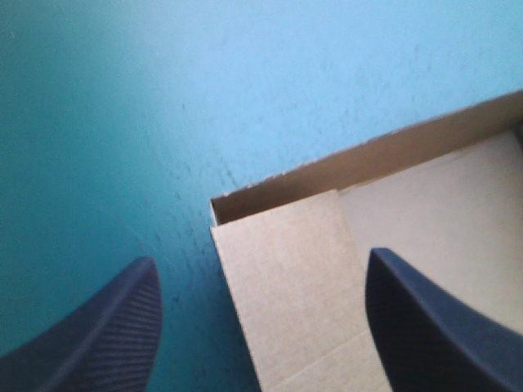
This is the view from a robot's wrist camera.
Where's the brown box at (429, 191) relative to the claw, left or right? Right.
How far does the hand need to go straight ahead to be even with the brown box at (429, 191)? Approx. 21.1 centimetres.
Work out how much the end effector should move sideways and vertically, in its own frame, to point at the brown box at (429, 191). 14.3 centimetres right and 6.1 centimetres down.
